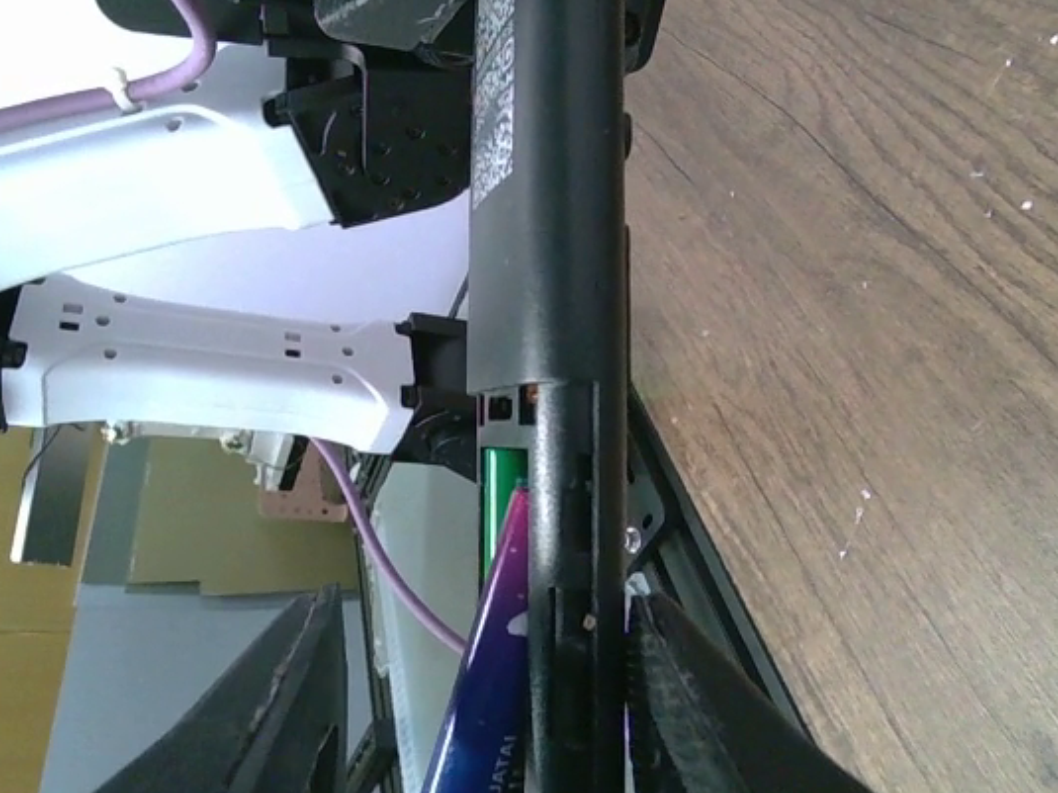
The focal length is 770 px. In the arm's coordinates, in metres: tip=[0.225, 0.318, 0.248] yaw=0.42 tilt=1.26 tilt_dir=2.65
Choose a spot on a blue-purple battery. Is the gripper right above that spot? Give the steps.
Blue-purple battery: at (471, 766)
Spot straight below the gripper: (517, 638)
Error right in the image ~ -0.002 m
Error up in the image ~ -0.014 m
Image right, in the arm's axes = (cos(yaw), sin(yaw)) = (cos(0.42), sin(0.42)) = (0.913, 0.408)
Image up, in the arm's axes = (-sin(yaw), cos(yaw)) = (-0.408, 0.913)
Move = error right * image right + error up * image up = -0.002 * (0.913, 0.408) + (-0.014) * (-0.408, 0.913) = (0.004, -0.014) m
Target = tip + move = (0.225, 0.318) + (0.004, -0.014) = (0.229, 0.304) m
Distance to move = sqrt(0.004**2 + (-0.014)**2) = 0.015 m
Lined up (within 0.02 m)? 0.015 < 0.02, so yes
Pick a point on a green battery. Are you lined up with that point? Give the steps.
Green battery: at (501, 463)
Spot straight below the gripper: (517, 638)
Error right in the image ~ -0.002 m
Error up in the image ~ 0.023 m
Image right, in the arm's axes = (cos(yaw), sin(yaw)) = (cos(0.42), sin(0.42)) = (0.913, 0.408)
Image up, in the arm's axes = (-sin(yaw), cos(yaw)) = (-0.408, 0.913)
Move = error right * image right + error up * image up = -0.002 * (0.913, 0.408) + 0.023 * (-0.408, 0.913) = (-0.011, 0.020) m
Target = tip + move = (0.225, 0.318) + (-0.011, 0.020) = (0.214, 0.338) m
Distance to move = sqrt((-0.011)**2 + 0.020**2) = 0.023 m
Lined up (within 0.02 m)? 0.023 >= 0.02, so no
